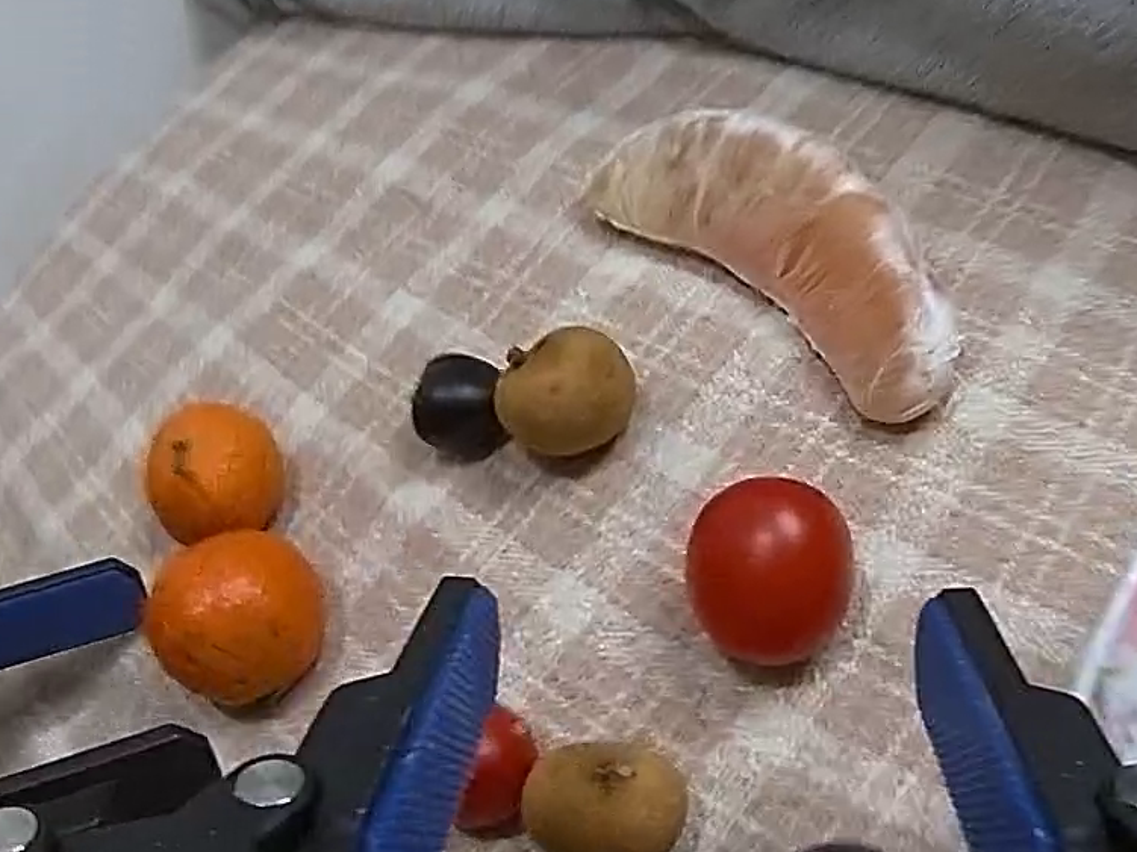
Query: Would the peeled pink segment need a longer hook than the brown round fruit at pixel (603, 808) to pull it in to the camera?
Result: yes
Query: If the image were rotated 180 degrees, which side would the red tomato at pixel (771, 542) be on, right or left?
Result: left
